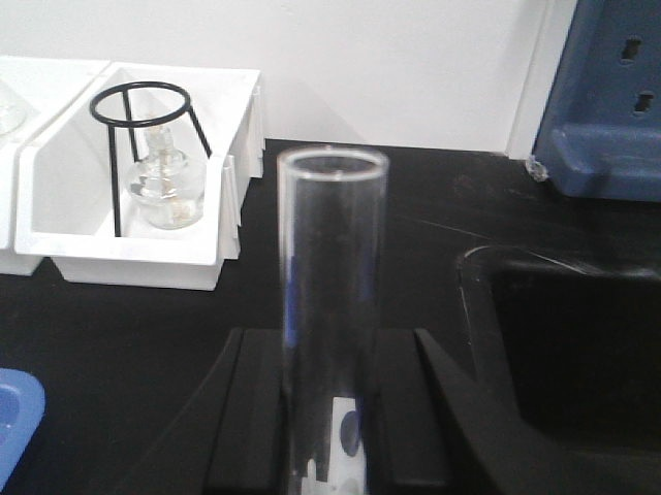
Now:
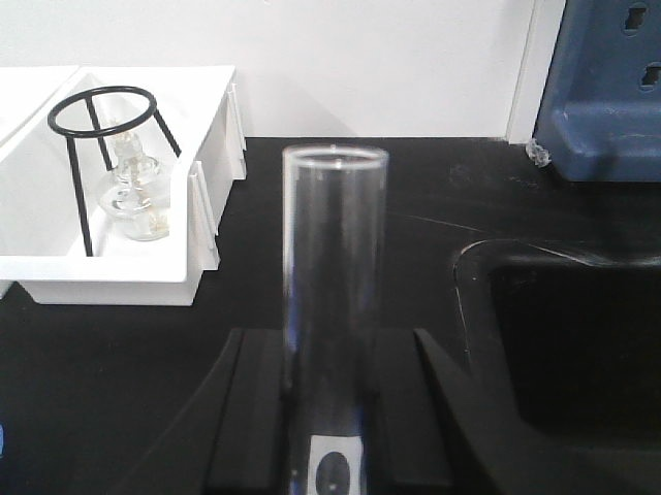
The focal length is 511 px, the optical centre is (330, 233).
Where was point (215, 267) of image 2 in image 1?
[235, 256]
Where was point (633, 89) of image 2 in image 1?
[626, 114]
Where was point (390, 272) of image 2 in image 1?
[399, 270]
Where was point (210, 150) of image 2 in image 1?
[237, 146]
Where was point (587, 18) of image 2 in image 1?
[588, 46]
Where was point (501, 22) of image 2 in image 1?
[509, 45]
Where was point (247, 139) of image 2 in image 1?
[267, 140]
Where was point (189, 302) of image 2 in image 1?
[212, 287]
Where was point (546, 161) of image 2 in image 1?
[544, 176]
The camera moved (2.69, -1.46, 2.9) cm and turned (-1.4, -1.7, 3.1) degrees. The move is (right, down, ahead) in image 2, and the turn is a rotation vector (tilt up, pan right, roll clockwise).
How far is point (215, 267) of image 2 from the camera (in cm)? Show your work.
Same point in image 1: (235, 256)
Lens distortion: small
With the camera's turn undone = (235, 256) rotated by (1.4, 1.7, -3.1) degrees = (252, 248)
Shift in x = 252 − 215 = 37 px
Pixels from centre = 252 − 330 = -78 px
Depth = (focal length × move right − pixels from centre × move ahead) / shift = (511 × 2.69 − (-78) × 2.9) / 37 = (1374.59 − (-226.2)) / 37 = 1600.79 / 37 = 43.3 cm
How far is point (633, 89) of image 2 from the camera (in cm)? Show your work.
Same point in image 1: (626, 114)
Lens distortion: small
With the camera's turn undone = (626, 114) rotated by (1.4, 1.7, -3.1) degrees = (641, 82)
Shift in x = 641 − 633 = 8 px, too small to triangulate
Depth ≈ 52.2 cm
